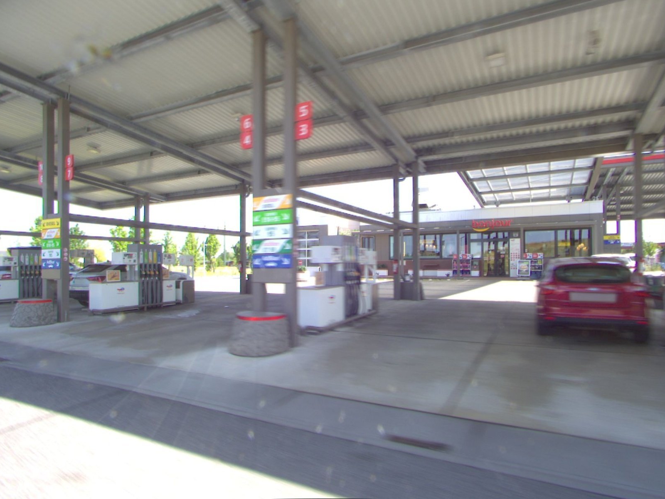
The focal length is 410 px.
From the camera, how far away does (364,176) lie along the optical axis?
1669 cm

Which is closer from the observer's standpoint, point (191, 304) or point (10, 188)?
point (191, 304)

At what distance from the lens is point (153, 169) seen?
17752 millimetres

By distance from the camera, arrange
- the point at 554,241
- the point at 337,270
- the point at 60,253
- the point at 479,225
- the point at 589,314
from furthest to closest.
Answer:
the point at 554,241, the point at 479,225, the point at 60,253, the point at 337,270, the point at 589,314

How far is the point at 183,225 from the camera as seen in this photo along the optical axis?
14.0 m

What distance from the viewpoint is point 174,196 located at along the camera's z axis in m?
21.7

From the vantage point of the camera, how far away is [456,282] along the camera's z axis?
77.5ft

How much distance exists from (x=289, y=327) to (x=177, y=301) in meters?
7.81

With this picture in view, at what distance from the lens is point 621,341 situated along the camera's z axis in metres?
7.41

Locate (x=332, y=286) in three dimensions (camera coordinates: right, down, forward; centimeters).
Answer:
(-1, 80, 913)

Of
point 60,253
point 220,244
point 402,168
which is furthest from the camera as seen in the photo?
point 220,244

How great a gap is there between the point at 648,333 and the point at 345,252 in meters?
5.71

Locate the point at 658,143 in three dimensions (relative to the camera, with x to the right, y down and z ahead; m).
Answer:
(9.63, -3.00, 12.37)

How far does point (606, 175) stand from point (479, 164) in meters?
15.4

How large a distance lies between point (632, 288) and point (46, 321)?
1240cm

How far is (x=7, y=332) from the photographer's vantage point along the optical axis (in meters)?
8.81

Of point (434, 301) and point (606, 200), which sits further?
point (606, 200)

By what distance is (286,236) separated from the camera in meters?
7.19

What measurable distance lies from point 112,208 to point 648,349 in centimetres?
2544

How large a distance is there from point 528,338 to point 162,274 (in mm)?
10666

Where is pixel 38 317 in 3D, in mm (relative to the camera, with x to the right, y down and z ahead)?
(-7157, 1594, 9739)

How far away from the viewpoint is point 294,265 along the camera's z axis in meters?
7.11

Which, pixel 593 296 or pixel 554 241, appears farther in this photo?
pixel 554 241
